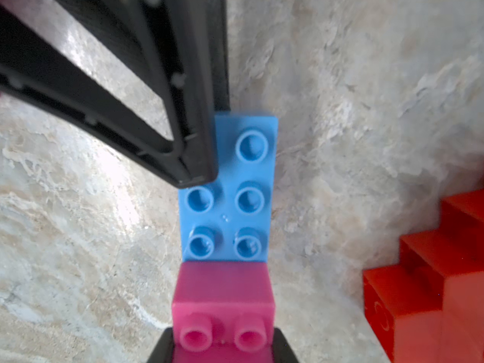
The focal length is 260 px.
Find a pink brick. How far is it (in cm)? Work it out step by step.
Pixel: (222, 298)
Edges: (172, 306), (274, 307)
Size in the image = sqrt((274 - 172)^2 + (307 - 306)^2) = 102 px
Real size ≈ 3.1 cm
Depth = focal length * real size / size in the image = 260 * 3.1 / 102 = 7.9 cm
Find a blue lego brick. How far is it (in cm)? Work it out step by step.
Pixel: (225, 208)
Edges: (221, 260), (231, 113)
Size in the image = sqrt((231 - 221)^2 + (260 - 113)^2) = 147 px
Real size ≈ 4.7 cm
Depth = focal length * real size / size in the image = 260 * 4.7 / 147 = 8.3 cm
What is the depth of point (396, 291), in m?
0.123
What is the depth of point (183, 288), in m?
0.083
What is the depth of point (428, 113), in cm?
11.1
